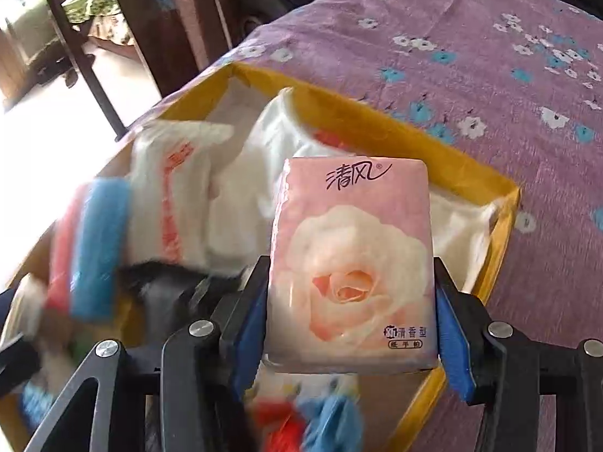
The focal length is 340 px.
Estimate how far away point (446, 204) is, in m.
0.20
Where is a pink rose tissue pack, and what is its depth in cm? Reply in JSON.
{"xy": [353, 264], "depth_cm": 10.1}
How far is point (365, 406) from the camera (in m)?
0.14
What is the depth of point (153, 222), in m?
0.16
